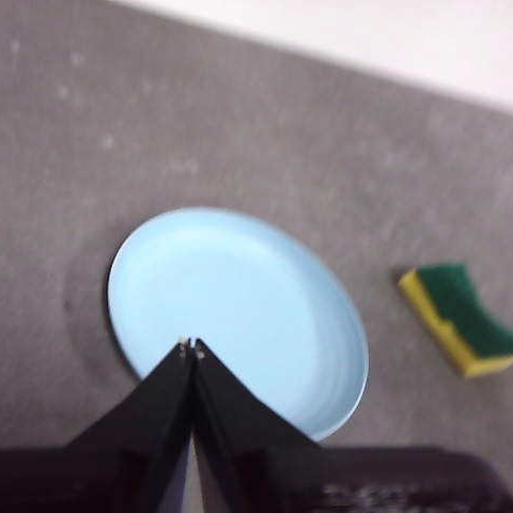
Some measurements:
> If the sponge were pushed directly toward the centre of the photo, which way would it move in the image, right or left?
left
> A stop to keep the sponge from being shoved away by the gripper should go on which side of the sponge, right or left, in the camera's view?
right
